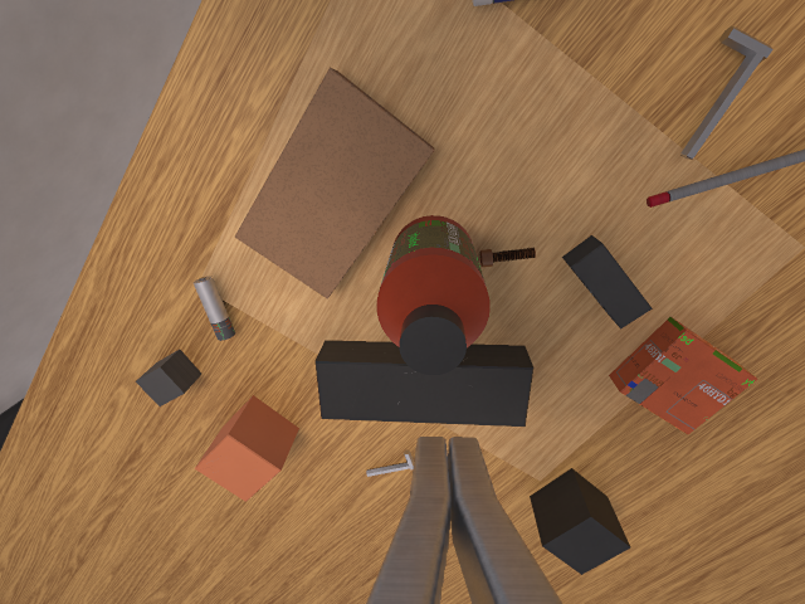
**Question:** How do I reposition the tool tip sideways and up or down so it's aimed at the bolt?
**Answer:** 5.4 cm right, 0.5 cm up.

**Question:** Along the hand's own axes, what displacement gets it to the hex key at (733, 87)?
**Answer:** 17.5 cm right, 11.0 cm up, 18.3 cm forward.

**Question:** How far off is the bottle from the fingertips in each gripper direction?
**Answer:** 0.1 cm left, 1.6 cm up, 8.9 cm forward.

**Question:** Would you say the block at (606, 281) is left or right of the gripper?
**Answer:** Right.

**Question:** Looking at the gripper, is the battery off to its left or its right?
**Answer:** Left.

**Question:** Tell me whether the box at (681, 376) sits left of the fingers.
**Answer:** No.

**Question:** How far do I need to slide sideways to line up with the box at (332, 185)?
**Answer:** 6.2 cm left.

